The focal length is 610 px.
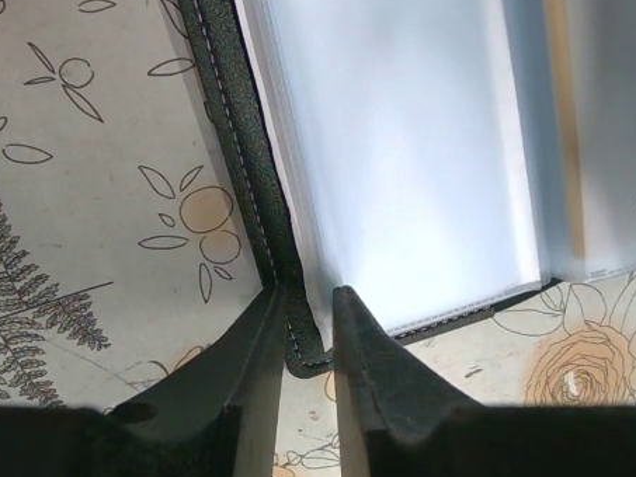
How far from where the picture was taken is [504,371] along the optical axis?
179 mm

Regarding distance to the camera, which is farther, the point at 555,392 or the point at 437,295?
the point at 555,392

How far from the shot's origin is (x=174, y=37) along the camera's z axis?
13.3cm

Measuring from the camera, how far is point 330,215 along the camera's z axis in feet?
0.488

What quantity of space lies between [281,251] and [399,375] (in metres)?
0.065

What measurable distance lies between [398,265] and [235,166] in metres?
0.049

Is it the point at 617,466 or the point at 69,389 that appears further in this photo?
the point at 69,389

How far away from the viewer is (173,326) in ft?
0.489

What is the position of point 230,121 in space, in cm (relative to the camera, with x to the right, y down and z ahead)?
(-2.0, -2.7, 13.9)

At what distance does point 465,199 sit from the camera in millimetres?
156

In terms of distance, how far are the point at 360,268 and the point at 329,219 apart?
0.61 inches

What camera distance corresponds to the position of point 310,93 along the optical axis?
5.56 inches

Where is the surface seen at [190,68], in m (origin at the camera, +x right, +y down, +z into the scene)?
(-0.029, -0.039, 0.136)

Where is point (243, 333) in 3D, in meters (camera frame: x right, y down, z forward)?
(-0.013, 0.017, 0.109)

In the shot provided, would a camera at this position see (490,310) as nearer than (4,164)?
No

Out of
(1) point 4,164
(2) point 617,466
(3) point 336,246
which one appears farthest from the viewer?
(3) point 336,246

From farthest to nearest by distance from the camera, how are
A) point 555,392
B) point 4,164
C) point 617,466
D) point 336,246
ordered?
point 555,392 > point 336,246 > point 4,164 > point 617,466

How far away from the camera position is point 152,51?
0.435ft

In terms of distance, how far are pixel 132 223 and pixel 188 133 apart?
2.5 centimetres

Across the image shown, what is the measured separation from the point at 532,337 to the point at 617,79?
3.00 inches

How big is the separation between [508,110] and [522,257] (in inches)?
1.59

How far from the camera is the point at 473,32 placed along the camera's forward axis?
0.481 ft

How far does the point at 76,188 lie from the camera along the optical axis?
13.6 centimetres
